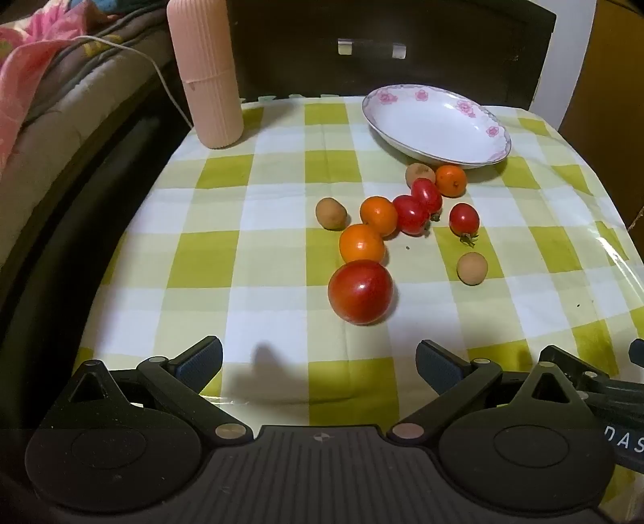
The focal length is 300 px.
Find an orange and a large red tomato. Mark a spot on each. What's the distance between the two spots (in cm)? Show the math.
Orange: pixel (378, 213), depth ≈ 23.1 cm
Large red tomato: pixel (361, 288), depth ≈ 18.1 cm
Offset in the image plane ≈ 6.0 cm
Depth offset = 23.1 - 18.1 = 5.0 cm
Straight-line distance = sqrt(offset in the image plane^2 + depth offset^2) = sqrt(6.0^2 + 5.0^2) = 7.8 cm
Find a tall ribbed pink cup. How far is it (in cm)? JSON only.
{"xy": [200, 31], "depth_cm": 19.7}
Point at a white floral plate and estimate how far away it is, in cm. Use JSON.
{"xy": [434, 126], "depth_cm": 34.1}
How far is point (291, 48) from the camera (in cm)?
33.2
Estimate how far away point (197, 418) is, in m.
0.063
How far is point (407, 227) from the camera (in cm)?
24.2
